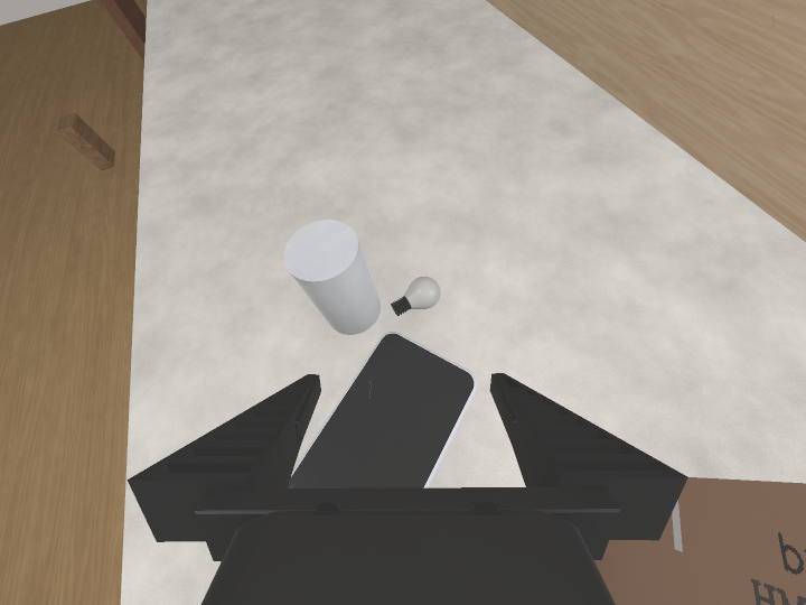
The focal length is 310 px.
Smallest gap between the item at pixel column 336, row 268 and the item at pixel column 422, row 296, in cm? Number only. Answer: 1.0
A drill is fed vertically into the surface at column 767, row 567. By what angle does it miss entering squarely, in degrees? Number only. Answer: 90
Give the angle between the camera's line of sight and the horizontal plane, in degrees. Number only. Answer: 62
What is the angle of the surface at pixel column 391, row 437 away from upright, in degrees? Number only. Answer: 90
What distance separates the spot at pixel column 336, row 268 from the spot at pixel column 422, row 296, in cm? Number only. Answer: 7.6
